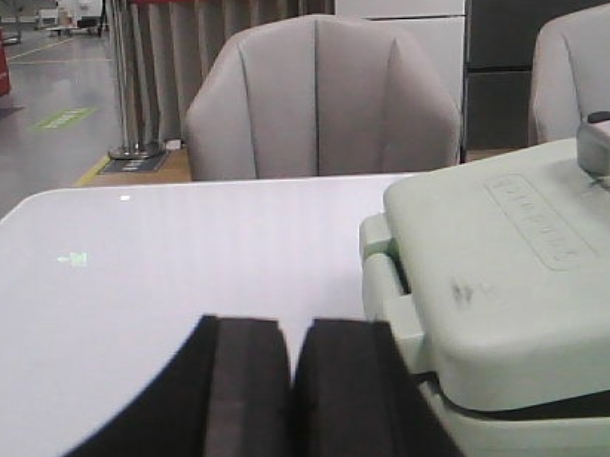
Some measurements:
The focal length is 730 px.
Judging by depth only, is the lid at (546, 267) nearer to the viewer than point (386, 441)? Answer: no
